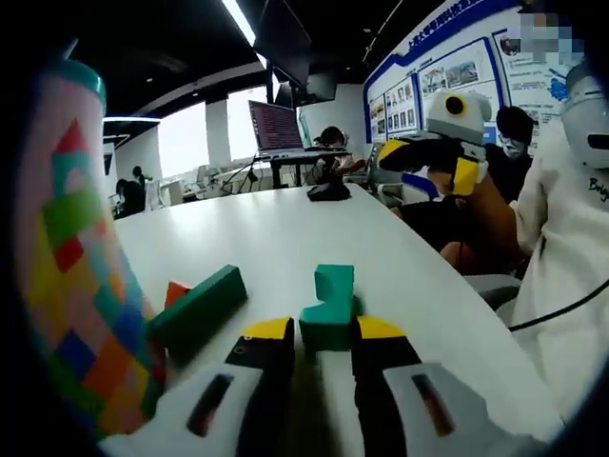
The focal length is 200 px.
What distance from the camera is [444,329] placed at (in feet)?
0.36

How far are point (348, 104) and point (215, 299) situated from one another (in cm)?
467.9

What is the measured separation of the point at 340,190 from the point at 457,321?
36.9 centimetres

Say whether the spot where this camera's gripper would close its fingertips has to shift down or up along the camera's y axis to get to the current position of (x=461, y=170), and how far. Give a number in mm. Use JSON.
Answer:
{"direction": "up", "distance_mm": 99}

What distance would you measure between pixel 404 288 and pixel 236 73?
448.1 cm

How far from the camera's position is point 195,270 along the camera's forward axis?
0.686 feet

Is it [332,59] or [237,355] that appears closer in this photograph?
[237,355]

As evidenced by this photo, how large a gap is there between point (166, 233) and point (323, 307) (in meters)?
0.40

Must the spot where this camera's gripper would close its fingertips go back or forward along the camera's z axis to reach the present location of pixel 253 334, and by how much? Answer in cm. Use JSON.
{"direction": "back", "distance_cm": 3.8}

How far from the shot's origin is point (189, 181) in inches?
163.86

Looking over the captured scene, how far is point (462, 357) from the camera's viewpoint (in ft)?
0.28

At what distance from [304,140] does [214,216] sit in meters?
1.11

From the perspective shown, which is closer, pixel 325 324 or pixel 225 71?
pixel 325 324

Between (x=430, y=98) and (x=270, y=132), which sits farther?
(x=430, y=98)

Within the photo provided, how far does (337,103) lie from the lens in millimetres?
3759

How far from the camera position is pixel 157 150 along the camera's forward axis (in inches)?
147.30

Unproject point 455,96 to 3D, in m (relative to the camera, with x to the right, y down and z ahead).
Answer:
(0.164, -0.161, 0.155)

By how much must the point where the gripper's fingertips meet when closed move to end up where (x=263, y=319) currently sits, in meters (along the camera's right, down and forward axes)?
(-0.041, 0.019, 0.018)

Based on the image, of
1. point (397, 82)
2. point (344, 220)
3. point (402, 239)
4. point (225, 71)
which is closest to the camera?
point (402, 239)

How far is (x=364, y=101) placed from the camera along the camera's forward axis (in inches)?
143.34

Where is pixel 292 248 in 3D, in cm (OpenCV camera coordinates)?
(-3.2, 2.3, 24.9)

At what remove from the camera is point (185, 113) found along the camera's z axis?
358.4cm

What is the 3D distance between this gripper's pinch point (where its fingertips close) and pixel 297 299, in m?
0.04

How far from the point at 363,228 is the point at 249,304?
0.19 m

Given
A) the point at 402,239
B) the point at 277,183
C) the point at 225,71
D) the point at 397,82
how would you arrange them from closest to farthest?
the point at 402,239 < the point at 277,183 < the point at 397,82 < the point at 225,71

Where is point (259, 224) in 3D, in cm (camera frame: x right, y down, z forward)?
(-10.3, -1.1, 34.0)

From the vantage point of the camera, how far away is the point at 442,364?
8.7 centimetres
